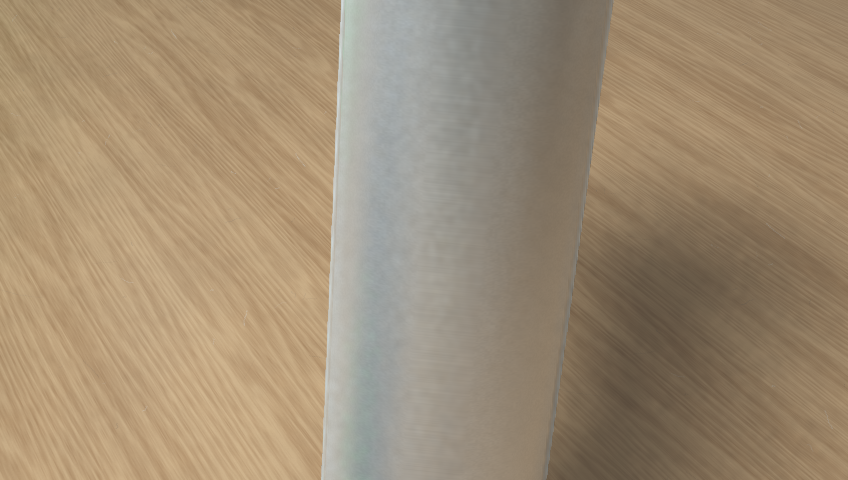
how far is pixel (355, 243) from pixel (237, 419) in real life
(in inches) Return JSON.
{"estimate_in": 14.3}
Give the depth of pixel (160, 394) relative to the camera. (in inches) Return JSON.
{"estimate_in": 25.6}
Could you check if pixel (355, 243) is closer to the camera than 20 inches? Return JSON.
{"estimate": true}
